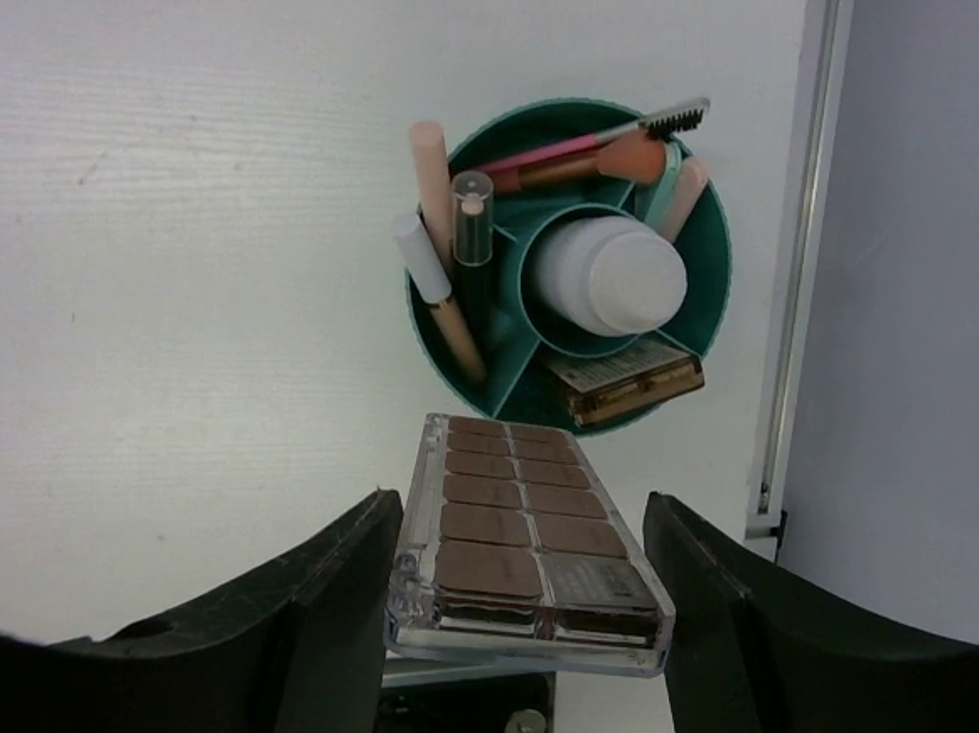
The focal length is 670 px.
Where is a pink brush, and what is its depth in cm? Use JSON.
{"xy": [659, 125], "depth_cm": 26.9}
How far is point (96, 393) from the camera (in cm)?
35.2
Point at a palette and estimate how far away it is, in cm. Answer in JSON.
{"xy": [521, 572], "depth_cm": 11.8}
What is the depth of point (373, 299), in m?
0.37
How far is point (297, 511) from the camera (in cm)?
39.1
